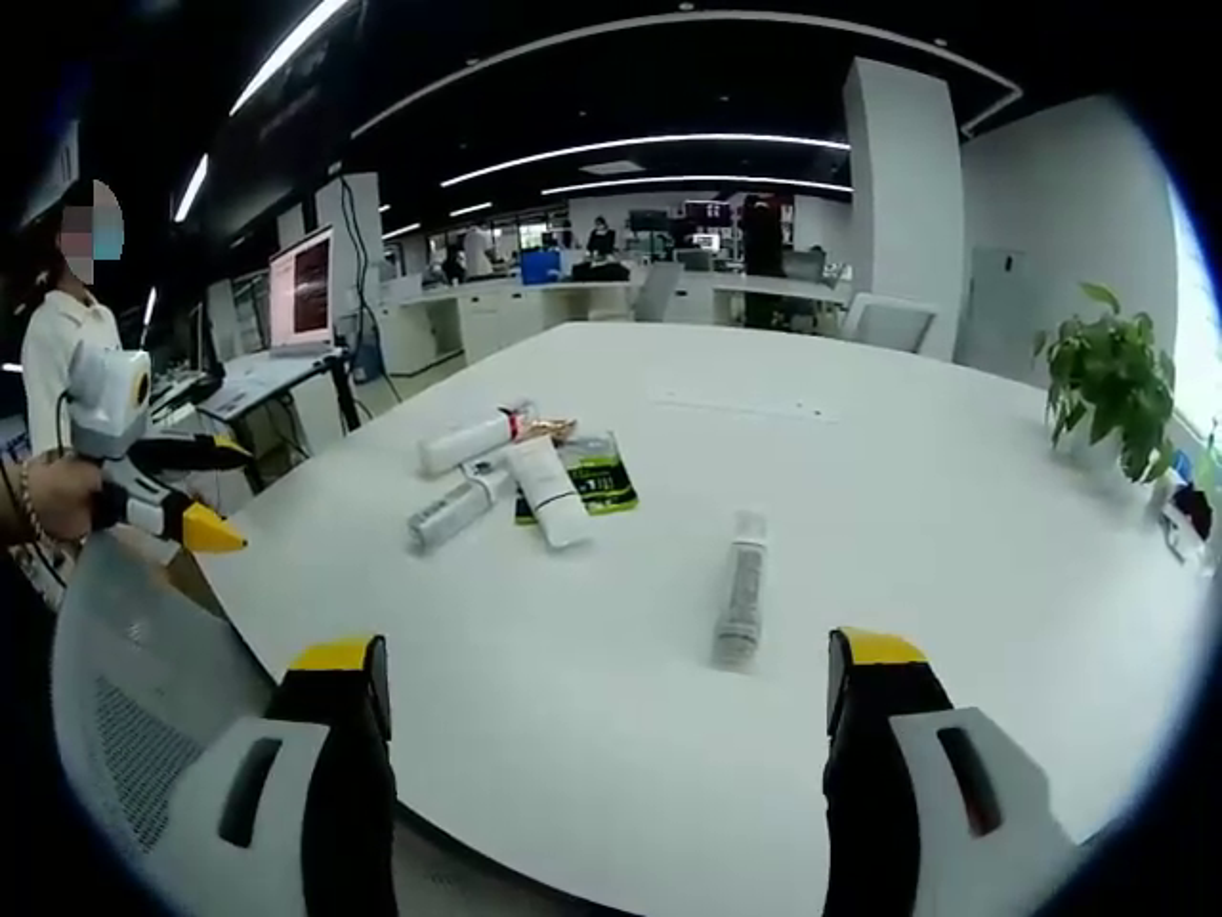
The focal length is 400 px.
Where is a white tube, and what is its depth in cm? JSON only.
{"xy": [537, 467], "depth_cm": 40.7}
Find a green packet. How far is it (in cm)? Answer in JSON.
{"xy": [592, 459], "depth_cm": 45.7}
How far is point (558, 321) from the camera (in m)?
2.83
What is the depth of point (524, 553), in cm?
33.3
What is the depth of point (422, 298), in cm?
303.0
